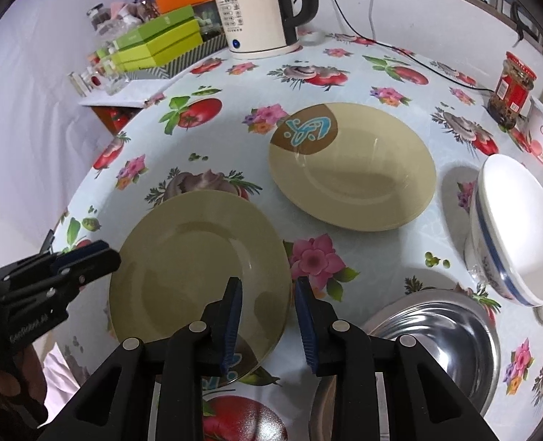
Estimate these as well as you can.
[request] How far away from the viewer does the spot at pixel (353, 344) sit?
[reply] 66 mm
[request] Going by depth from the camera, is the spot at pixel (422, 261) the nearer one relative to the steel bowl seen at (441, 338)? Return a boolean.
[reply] false
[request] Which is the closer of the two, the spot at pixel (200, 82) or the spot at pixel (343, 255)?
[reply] the spot at pixel (343, 255)
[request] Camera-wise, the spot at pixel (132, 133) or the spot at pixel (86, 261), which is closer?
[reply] the spot at pixel (86, 261)
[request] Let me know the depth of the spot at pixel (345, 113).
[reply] 204 mm
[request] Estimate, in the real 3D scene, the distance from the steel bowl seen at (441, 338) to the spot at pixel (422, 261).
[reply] 62 mm
